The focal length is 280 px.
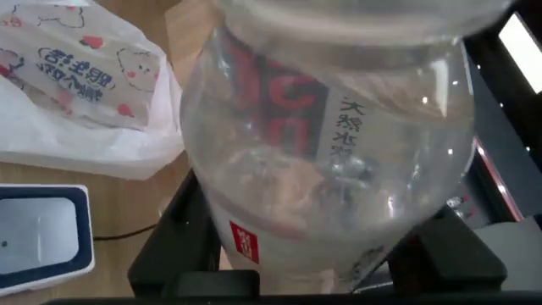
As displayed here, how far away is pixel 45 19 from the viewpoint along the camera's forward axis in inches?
12.50

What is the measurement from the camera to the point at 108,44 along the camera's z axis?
1.208ft

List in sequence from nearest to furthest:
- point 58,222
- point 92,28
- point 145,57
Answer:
point 58,222 → point 92,28 → point 145,57

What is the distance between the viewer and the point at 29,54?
335 mm

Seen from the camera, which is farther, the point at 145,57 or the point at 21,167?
the point at 145,57

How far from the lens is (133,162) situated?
360 millimetres

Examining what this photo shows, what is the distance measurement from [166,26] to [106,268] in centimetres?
61.3

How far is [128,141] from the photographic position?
14.12 inches

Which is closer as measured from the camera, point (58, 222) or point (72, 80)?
point (58, 222)

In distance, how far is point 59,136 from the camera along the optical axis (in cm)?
28.8

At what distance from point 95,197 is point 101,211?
2.1 cm

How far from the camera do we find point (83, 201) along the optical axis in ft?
0.989

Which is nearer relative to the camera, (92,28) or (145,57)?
(92,28)

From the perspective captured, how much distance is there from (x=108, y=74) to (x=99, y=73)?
0.039 feet

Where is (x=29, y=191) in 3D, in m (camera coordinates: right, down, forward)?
(-0.231, 0.036, 0.262)

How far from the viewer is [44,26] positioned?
0.325 meters

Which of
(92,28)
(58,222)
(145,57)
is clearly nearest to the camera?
(58,222)

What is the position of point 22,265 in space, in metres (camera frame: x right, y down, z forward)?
(-0.217, 0.099, 0.241)

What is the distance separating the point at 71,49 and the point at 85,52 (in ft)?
0.048

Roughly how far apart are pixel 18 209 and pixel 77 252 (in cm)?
6.6

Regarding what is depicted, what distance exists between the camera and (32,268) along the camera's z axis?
0.804ft

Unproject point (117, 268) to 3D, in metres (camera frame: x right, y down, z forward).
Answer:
(-0.210, 0.158, 0.377)

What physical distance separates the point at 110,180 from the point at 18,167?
0.115 meters
